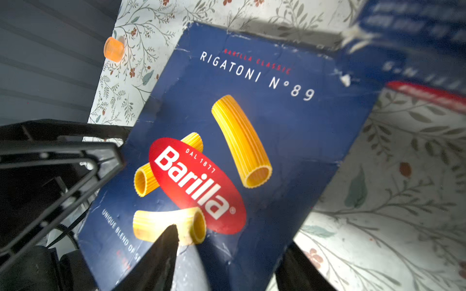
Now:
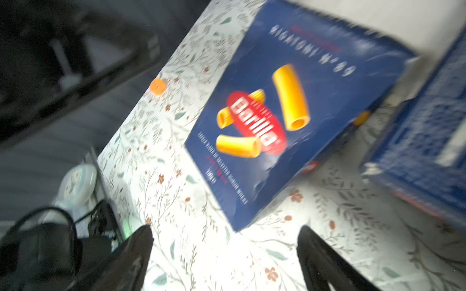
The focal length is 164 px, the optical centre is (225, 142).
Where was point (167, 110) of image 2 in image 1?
[132, 76]
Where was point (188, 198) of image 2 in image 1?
hidden
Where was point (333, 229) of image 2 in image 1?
[411, 176]
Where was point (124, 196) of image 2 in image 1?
hidden
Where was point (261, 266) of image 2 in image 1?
hidden
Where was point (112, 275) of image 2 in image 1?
on the gripper
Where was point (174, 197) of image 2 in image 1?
hidden
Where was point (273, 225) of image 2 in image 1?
hidden
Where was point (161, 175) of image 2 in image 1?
hidden
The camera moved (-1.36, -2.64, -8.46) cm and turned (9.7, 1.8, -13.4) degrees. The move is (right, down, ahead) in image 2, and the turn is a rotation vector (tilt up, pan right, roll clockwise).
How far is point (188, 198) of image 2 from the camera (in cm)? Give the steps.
In image 1: hidden, so can't triangulate
Depth ≈ 29.2 cm
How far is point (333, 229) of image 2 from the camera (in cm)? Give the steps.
In image 1: (411, 176)
Lens distortion: small, but non-square pixels can throw off triangulation
Depth ≈ 19.2 cm
